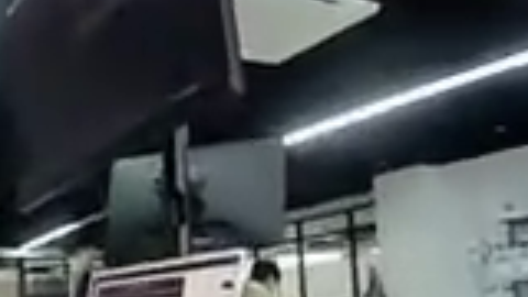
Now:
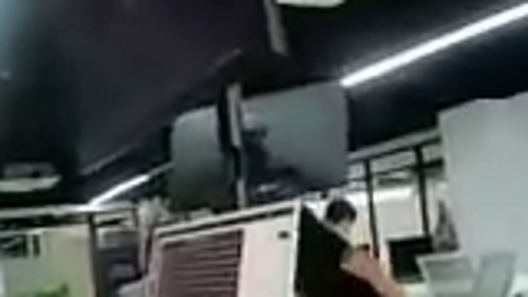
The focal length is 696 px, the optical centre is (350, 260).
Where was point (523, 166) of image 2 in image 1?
[455, 234]
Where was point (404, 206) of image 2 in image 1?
[334, 269]
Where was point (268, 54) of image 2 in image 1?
[224, 93]
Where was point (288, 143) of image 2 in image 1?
[225, 197]
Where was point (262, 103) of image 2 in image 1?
[202, 155]
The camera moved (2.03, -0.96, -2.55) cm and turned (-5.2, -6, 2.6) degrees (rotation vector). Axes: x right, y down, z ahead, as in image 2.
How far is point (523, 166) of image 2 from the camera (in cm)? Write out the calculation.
Same point in image 1: (455, 234)
Lens distortion: small
Without the rotation = (455, 234) rotated by (5.2, 6, -2.6) degrees = (529, 162)
Parallax in x = 529 − 523 = 6 px, too small to triangulate
Depth ≈ 611.6 cm
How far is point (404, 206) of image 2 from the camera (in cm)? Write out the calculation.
Same point in image 1: (334, 269)
Lens distortion: small
Without the rotation = (334, 269) rotated by (5.2, 6, -2.6) degrees = (406, 205)
Parallax in x = 406 − 404 = 2 px, too small to triangulate
Depth ≈ 622.9 cm
